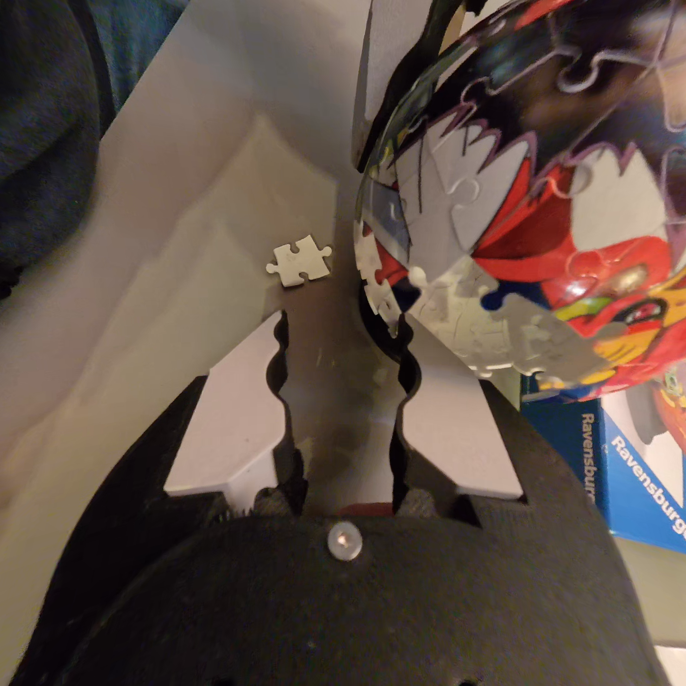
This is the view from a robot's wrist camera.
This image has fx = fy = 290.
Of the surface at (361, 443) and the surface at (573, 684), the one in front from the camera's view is the surface at (573, 684).
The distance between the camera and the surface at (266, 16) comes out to 23.1cm.
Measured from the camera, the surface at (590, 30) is 5.5cm away.
